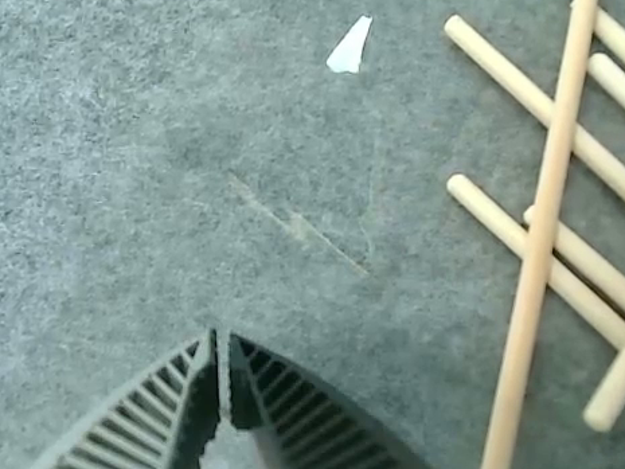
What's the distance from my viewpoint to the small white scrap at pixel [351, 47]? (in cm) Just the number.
15.2
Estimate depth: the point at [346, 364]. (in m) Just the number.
0.143
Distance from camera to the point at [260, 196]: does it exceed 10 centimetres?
yes
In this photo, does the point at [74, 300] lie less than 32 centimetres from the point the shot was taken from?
yes
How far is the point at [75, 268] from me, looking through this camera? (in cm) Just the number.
14.7
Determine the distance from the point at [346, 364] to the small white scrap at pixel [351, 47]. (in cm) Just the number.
7.7
